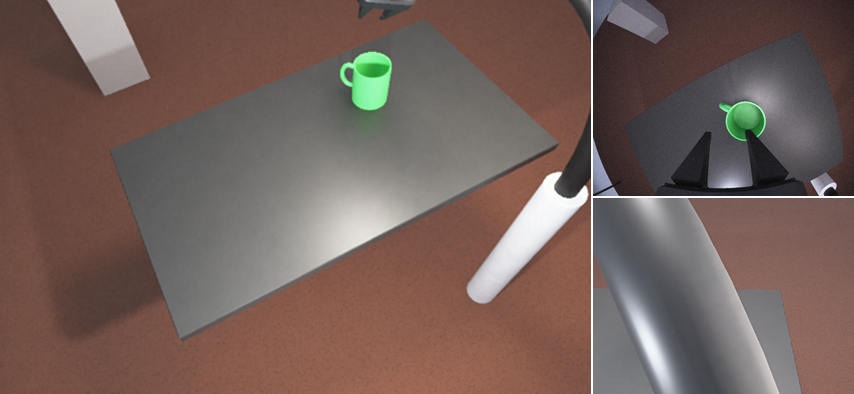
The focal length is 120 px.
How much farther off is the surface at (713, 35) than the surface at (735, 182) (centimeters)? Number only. 68.6
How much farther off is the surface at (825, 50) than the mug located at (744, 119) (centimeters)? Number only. 42.7
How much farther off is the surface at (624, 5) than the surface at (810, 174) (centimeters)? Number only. 24.3
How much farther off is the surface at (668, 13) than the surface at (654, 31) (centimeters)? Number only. 18.4
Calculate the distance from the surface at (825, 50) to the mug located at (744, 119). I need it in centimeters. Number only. 113.3
